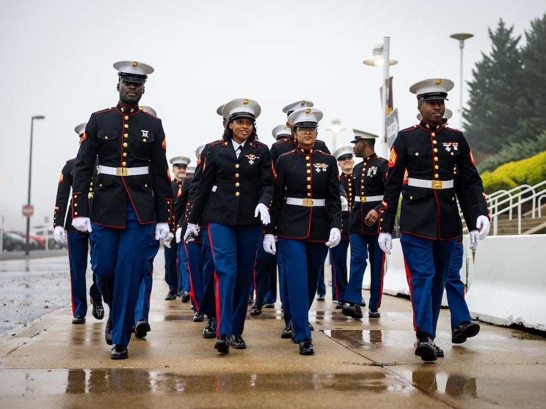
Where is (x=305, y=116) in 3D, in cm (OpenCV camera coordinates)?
(31, -84, 684)

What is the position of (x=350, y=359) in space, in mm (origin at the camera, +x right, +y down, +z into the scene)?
(614, 1231, 5700)

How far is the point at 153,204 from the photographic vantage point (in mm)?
6220

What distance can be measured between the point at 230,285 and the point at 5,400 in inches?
93.7

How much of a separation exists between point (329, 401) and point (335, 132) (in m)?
26.4

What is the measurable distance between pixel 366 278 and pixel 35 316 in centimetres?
648

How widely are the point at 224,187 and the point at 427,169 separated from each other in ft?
5.93

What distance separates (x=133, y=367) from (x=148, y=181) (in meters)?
1.63

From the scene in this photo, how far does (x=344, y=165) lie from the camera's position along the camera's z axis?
12025mm

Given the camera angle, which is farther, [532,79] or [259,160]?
[532,79]

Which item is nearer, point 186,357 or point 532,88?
point 186,357

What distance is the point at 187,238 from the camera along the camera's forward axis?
22.4ft

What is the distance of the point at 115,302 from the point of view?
19.9 ft

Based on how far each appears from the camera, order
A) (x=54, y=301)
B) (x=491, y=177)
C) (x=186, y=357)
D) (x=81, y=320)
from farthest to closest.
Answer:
1. (x=491, y=177)
2. (x=54, y=301)
3. (x=81, y=320)
4. (x=186, y=357)

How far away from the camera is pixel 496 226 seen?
1820cm

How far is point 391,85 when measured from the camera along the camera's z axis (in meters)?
15.7

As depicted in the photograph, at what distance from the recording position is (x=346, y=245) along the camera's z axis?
10480mm

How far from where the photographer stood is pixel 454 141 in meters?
6.25

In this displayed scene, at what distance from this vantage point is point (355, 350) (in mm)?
6183

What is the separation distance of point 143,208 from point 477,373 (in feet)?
9.77

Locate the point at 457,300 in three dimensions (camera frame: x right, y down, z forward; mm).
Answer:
(1699, 887, 6628)

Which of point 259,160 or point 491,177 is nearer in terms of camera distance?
point 259,160

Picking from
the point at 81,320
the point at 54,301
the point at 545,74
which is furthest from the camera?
the point at 545,74
